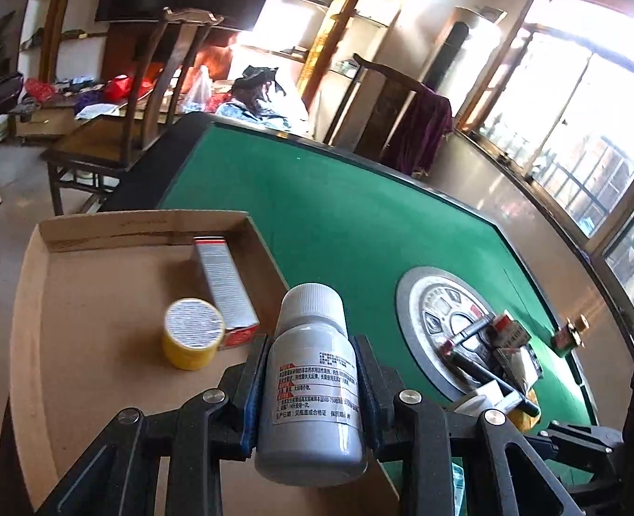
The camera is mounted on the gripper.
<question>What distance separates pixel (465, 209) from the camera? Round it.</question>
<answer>Around 70 centimetres.</answer>
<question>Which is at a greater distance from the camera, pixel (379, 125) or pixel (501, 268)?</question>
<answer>Pixel (379, 125).</answer>
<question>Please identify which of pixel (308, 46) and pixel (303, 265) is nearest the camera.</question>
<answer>Pixel (303, 265).</answer>
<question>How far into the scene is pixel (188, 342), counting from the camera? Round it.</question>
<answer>Around 16 centimetres.</answer>
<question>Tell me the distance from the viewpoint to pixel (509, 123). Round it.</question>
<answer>Around 152 centimetres.</answer>
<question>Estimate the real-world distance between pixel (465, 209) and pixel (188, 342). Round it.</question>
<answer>Around 75 centimetres.</answer>
